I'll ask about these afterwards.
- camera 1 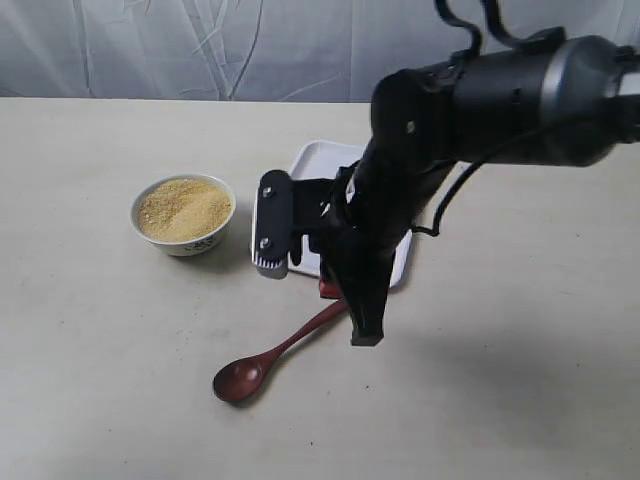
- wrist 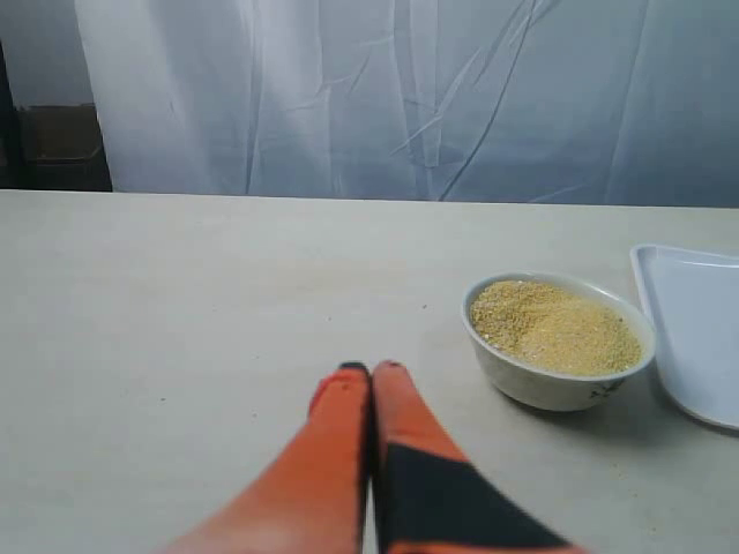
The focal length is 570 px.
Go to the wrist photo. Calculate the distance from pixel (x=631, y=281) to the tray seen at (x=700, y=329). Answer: 8.4 cm
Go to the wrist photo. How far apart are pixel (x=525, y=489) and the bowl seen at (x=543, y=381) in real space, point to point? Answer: 6.5 cm
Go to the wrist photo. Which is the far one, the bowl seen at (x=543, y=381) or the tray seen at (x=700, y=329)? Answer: The tray
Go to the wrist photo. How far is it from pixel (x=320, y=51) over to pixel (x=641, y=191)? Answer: 48.2 cm
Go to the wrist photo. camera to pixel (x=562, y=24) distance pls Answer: 70.6 cm
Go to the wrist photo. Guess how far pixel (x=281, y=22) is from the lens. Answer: 73.2 cm
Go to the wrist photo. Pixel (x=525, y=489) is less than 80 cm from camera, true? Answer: Yes
